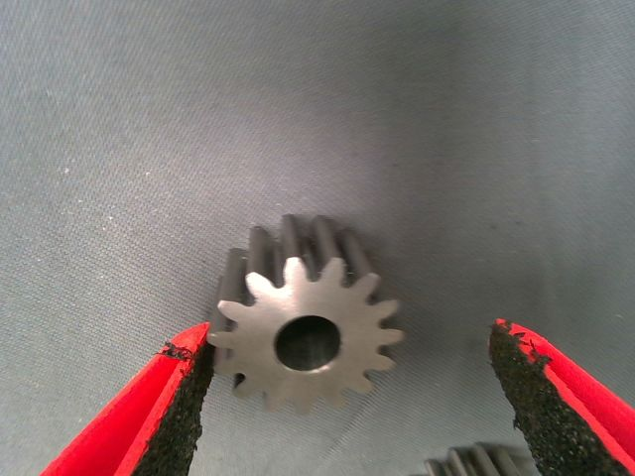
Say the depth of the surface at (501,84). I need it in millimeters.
Roughly 92 millimeters
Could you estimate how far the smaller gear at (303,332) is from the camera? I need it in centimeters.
Roughly 8.9 centimeters
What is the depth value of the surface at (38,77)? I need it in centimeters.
Roughly 7.7 centimeters
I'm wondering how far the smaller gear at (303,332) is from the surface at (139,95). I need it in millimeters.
Roughly 64 millimeters
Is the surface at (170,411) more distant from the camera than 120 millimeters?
Nope
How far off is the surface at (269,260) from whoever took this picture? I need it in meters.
Roughly 0.086 meters
